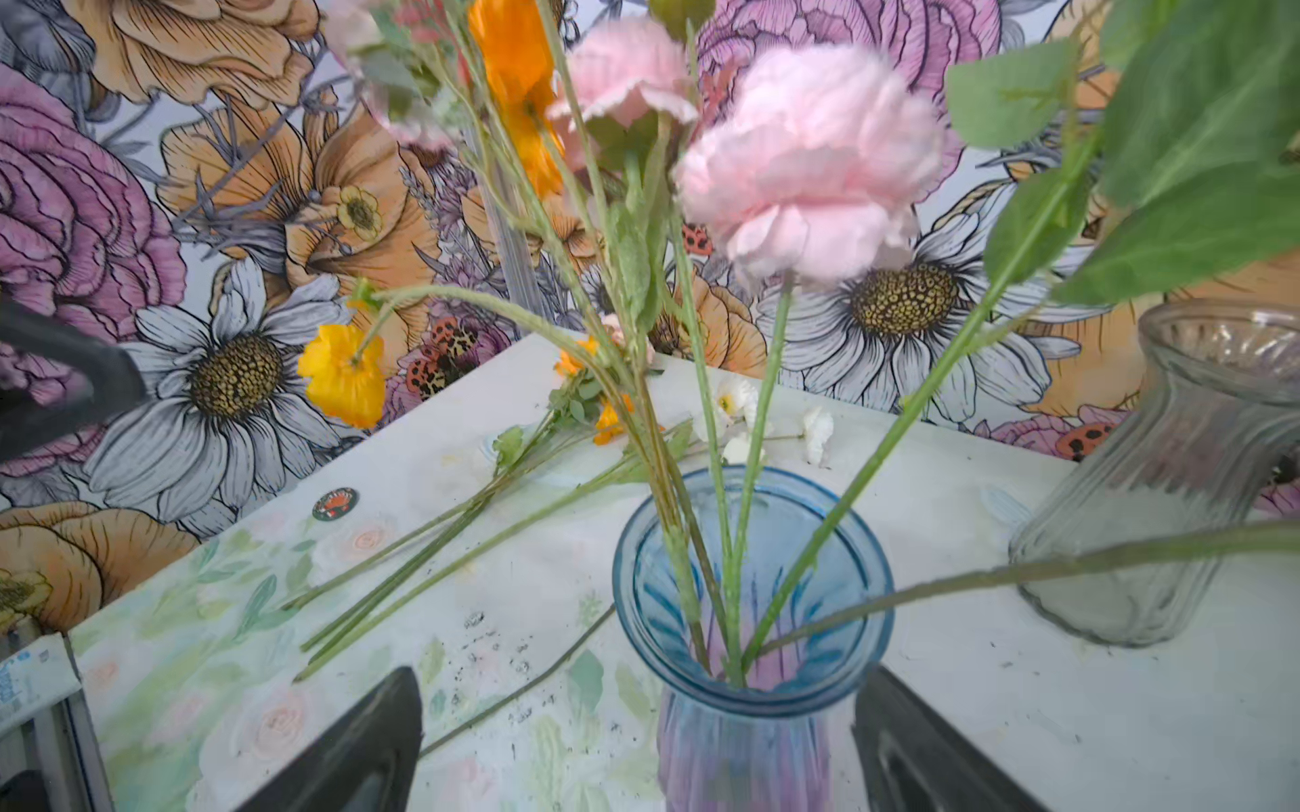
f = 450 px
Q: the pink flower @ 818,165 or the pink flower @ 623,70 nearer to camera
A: The pink flower @ 818,165
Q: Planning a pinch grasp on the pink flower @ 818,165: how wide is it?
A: 2.6in
